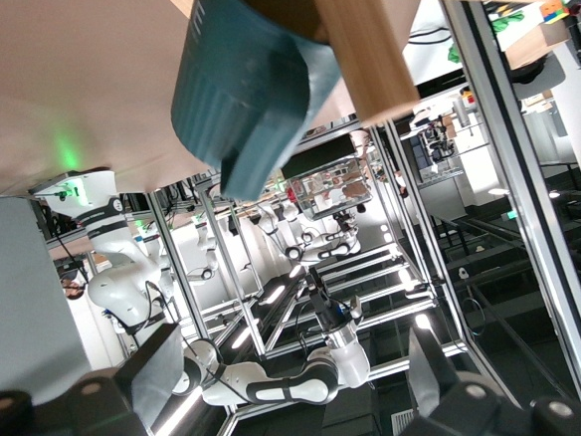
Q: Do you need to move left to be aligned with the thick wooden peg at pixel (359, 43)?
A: nope
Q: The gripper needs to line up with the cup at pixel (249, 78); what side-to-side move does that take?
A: left by 0.7 in
